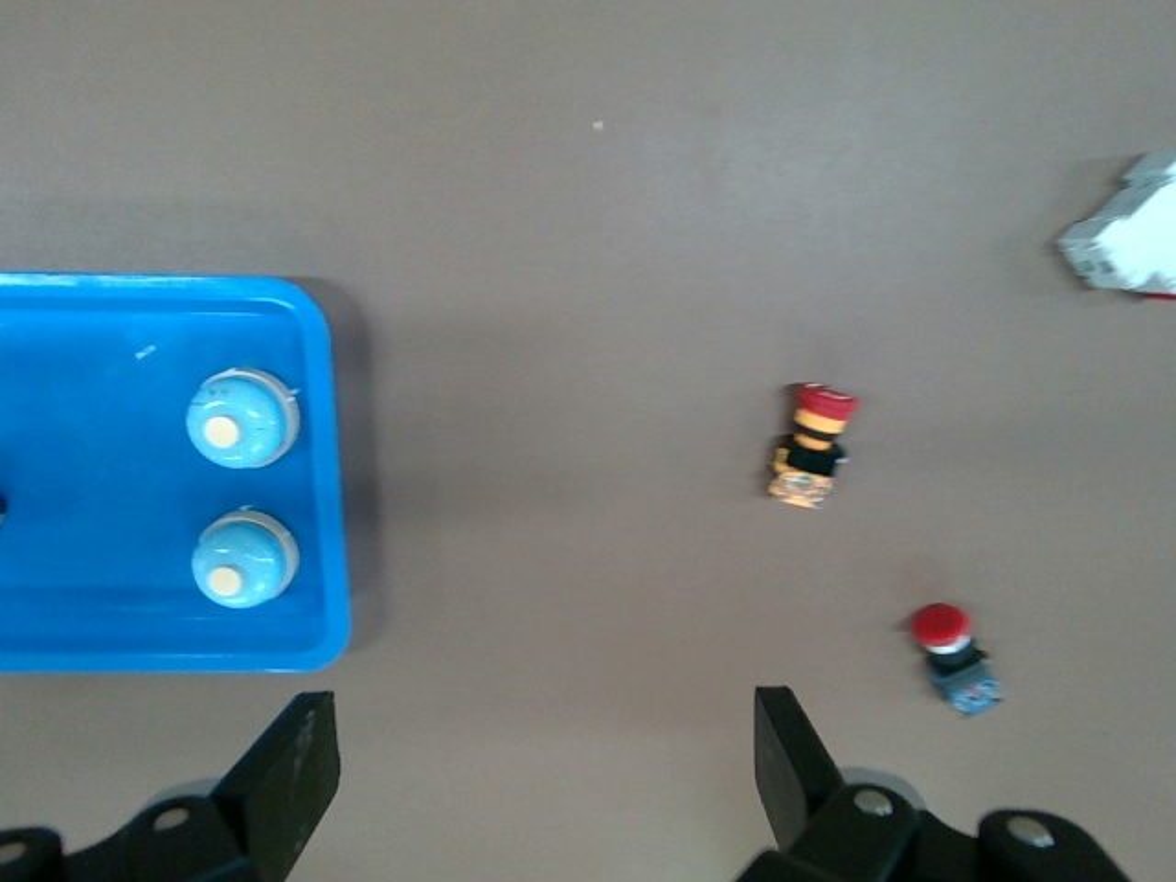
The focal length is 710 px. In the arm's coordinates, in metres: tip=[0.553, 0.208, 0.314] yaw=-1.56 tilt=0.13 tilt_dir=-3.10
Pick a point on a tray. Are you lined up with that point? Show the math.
Tray: pixel (113, 495)
Where the gripper would land: (568, 416)
Error right in the image ≈ -0.311 m
Error up in the image ≈ -0.049 m
Image right, in the arm's axes = (cos(yaw), sin(yaw)) = (cos(-1.56), sin(-1.56)) = (0.011, -1.000)
Image up, in the arm's axes = (-sin(yaw), cos(yaw)) = (1.000, 0.011)
Move = error right * image right + error up * image up = -0.311 * (0.011, -1.000) + (-0.049) * (1.000, 0.011) = (-0.052, 0.310) m
New position = tip + move = (0.553, 0.208) + (-0.052, 0.310) = (0.501, 0.518) m
Distance to move = sqrt((-0.052)^2 + 0.310^2) = 0.314 m
Lined up (within 0.02 m)? 0.314 >= 0.02, so no
